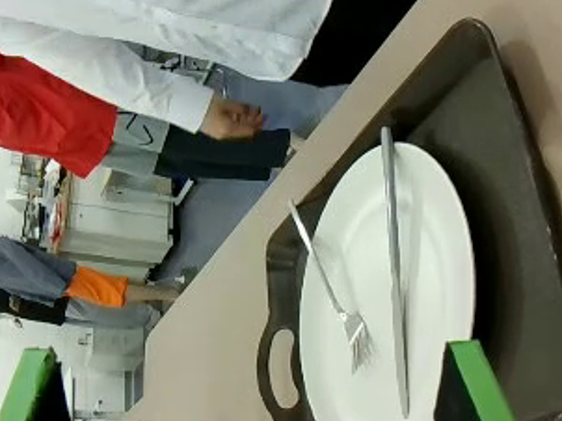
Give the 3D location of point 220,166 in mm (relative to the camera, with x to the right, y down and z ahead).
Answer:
(-227, -164, 2533)

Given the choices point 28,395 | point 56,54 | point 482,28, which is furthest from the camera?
point 56,54

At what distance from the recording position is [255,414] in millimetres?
783

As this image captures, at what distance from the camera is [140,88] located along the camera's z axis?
0.95 meters

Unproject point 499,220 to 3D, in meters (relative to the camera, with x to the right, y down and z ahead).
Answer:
(0.147, 0.007, 0.439)

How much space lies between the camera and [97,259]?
4.08 meters

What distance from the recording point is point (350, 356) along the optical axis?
57.0cm

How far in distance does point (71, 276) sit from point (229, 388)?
128.37 inches

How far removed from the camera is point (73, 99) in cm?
229.5

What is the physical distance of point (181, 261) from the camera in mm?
4282

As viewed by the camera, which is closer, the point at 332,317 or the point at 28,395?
the point at 28,395

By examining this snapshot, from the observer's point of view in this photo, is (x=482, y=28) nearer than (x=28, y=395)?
No

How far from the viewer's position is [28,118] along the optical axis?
2299 mm

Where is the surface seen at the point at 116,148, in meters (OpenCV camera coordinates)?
(-0.603, -0.227, 2.421)

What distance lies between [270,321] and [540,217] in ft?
1.33

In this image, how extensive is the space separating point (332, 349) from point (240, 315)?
30.3cm

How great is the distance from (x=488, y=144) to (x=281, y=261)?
0.31 m

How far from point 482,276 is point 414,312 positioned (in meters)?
0.07

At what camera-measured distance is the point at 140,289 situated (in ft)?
13.50

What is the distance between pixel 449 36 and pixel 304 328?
30.7 centimetres

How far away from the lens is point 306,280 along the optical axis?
64.3 cm

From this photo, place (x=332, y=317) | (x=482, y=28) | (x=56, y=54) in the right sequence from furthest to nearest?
(x=56, y=54) → (x=332, y=317) → (x=482, y=28)
